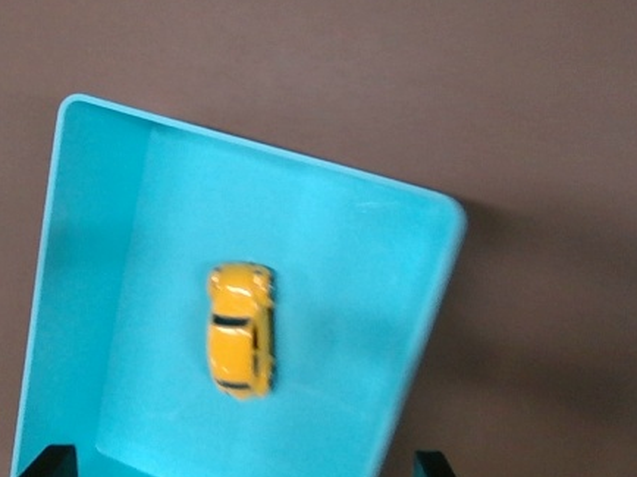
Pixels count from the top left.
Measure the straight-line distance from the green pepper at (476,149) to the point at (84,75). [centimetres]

No green pepper in view, so I can't say.

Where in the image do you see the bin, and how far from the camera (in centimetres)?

(395,395), 32.8 centimetres

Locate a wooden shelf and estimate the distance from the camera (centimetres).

I can't spot any wooden shelf.

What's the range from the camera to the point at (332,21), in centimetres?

From the look of it, the point at (332,21) is 39.4 centimetres from the camera.

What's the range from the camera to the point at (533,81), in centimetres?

From where the picture was taken, the point at (533,81) is about 37.5 centimetres away.

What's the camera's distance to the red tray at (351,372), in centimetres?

I can't spot any red tray.

